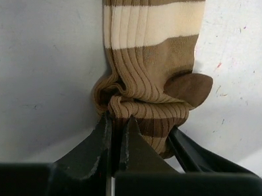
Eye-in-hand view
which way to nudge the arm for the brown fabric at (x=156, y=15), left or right Right.
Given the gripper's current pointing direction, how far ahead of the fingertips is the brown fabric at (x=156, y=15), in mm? Roughly 48 millimeters.
